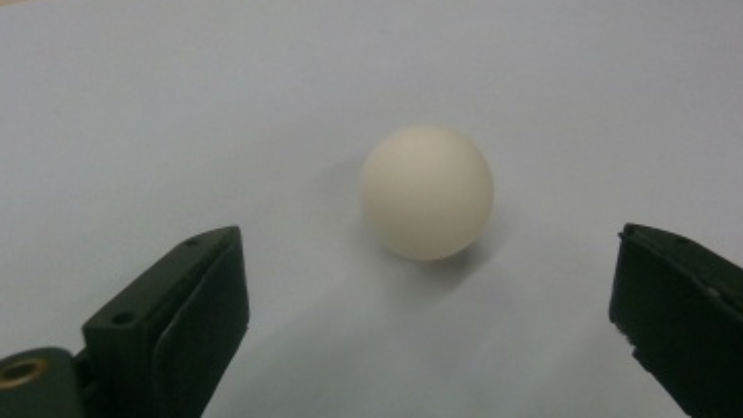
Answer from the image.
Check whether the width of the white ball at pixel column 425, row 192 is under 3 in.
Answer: Yes.
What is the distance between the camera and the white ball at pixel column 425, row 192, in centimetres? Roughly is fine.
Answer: Along the camera's viewing axis, the white ball at pixel column 425, row 192 is 12 cm out.
